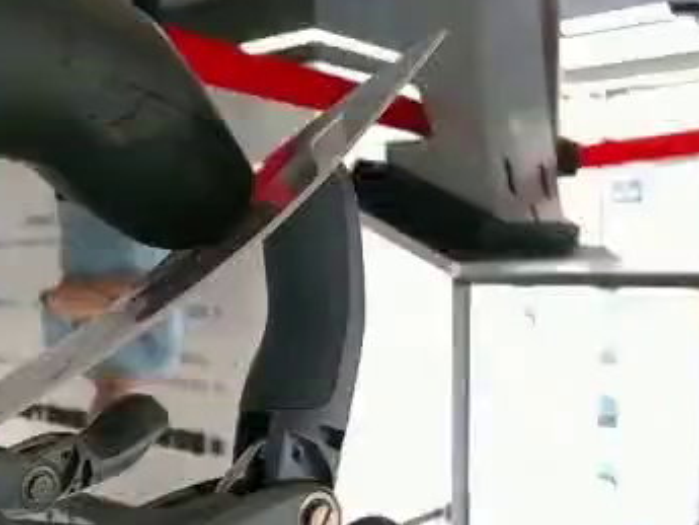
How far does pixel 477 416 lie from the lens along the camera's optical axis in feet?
13.250

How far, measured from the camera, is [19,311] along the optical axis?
14.138ft

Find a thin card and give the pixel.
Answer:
(161, 288)

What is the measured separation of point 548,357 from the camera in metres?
3.859

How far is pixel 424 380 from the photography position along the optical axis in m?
3.847

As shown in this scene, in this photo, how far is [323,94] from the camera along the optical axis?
1.069 m

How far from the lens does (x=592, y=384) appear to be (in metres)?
3.757

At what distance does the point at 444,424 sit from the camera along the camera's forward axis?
13.035 feet

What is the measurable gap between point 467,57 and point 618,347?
2740mm

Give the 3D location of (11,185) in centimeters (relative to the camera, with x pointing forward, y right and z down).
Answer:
(430.5, -171.7, -39.1)

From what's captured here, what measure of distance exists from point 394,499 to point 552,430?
29.63 inches

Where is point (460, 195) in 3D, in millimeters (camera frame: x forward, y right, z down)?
(1194, 143, -87)

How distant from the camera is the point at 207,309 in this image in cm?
354.7
